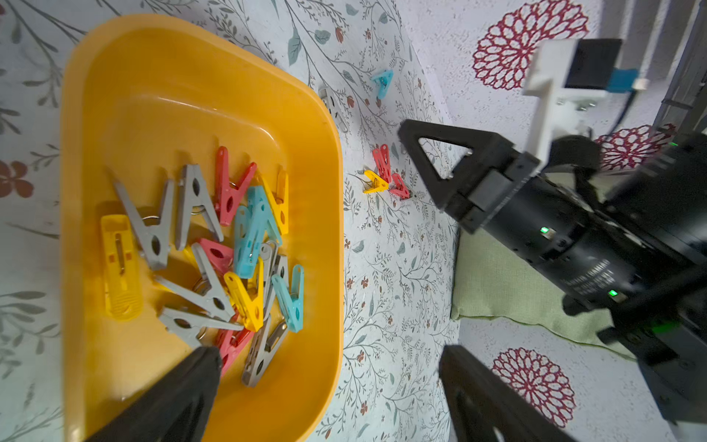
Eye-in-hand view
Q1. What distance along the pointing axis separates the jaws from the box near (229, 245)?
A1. 106 mm

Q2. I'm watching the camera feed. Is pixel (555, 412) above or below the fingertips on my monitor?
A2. below

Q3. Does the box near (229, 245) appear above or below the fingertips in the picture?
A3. above

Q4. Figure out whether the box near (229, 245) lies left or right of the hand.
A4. left

